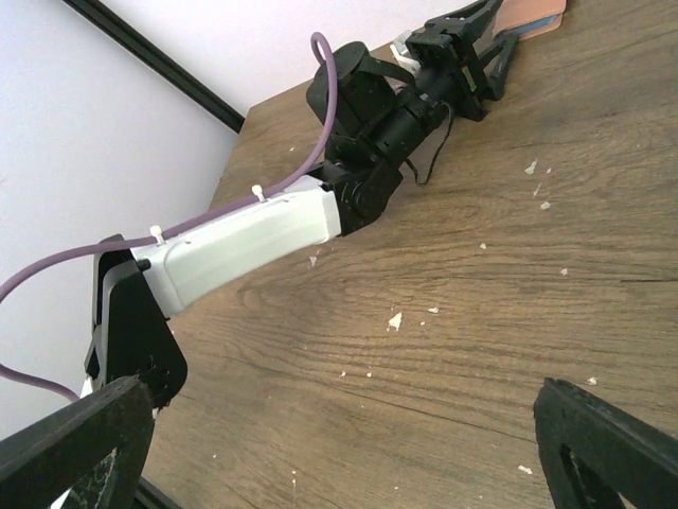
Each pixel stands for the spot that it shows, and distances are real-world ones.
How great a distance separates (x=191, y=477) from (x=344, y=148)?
441mm

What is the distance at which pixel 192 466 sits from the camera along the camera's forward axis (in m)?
0.52

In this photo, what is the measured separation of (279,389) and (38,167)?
21.57 inches

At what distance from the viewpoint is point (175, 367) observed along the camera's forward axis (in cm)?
34.5

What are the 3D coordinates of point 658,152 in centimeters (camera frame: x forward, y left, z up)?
(31.9, -25.1, 8.0)

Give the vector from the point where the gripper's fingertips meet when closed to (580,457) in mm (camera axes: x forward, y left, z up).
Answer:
(-17, -45, -4)

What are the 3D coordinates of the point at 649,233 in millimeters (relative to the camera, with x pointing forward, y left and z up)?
(299, -229, 15)

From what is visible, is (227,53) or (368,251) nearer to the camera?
(368,251)

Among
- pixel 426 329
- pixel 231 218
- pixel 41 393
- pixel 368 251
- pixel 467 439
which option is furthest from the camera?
pixel 41 393

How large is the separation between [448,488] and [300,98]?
0.66 m

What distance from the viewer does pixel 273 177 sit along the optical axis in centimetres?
69.9

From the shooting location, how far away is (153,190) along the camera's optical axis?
31.59 inches

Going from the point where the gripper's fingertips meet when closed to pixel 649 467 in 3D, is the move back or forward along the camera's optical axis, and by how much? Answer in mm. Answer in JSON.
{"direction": "back", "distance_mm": 34}

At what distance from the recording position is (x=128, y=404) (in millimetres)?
85

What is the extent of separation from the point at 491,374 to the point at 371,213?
18.5 cm

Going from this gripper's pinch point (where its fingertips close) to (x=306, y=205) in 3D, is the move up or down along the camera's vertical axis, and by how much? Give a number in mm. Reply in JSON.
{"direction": "up", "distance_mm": 80}

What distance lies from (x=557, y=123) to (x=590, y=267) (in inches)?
6.01

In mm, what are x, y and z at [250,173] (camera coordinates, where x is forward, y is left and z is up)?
(762, 159, 149)

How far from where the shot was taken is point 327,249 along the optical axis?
0.53 m

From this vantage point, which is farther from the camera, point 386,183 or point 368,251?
point 368,251

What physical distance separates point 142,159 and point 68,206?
161 mm

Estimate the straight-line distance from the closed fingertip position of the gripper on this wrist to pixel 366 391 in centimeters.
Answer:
32.3

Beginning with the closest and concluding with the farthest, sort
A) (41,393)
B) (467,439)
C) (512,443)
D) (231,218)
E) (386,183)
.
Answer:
1. (512,443)
2. (467,439)
3. (231,218)
4. (386,183)
5. (41,393)

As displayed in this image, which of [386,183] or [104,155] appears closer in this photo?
[386,183]

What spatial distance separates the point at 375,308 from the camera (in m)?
0.44

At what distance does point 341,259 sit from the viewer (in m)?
0.50

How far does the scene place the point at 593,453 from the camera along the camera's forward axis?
0.07m
